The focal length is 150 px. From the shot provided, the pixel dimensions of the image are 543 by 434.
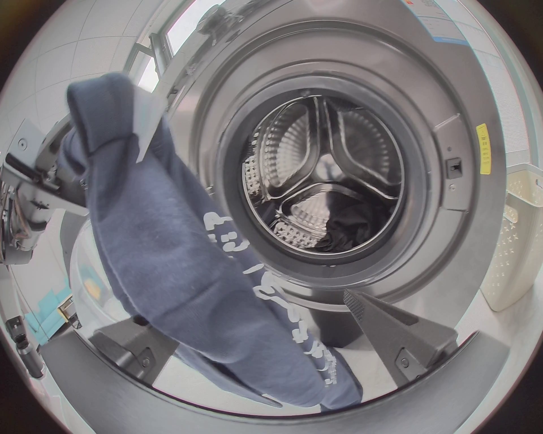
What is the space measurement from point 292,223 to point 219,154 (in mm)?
395

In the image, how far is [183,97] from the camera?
196 millimetres

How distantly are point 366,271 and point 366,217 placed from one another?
0.468 ft

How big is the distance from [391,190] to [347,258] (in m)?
0.28

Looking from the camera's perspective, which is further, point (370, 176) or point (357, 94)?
point (370, 176)

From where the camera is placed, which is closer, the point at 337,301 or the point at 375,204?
the point at 337,301

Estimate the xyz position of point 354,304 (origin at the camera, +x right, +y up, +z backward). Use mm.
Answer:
(55, -59, -81)

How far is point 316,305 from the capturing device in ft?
0.89

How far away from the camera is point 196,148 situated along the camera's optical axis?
9.69 inches

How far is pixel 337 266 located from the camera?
0.26m

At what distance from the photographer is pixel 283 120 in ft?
1.41

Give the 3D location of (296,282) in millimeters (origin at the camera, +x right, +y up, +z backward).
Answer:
(48, -130, -271)

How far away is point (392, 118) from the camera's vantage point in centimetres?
10.2

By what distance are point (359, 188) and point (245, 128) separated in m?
0.36

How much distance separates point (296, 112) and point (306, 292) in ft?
1.64

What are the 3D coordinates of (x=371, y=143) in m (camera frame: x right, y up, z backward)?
(0.281, 0.208, -0.339)

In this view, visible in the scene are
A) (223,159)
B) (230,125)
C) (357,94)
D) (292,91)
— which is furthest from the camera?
(223,159)

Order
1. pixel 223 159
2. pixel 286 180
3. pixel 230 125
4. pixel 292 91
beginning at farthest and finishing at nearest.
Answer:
1. pixel 286 180
2. pixel 223 159
3. pixel 230 125
4. pixel 292 91

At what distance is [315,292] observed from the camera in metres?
0.26

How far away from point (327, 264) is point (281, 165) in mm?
364

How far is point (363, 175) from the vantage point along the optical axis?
37.8 centimetres

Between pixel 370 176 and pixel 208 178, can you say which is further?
pixel 370 176

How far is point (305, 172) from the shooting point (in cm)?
45.5
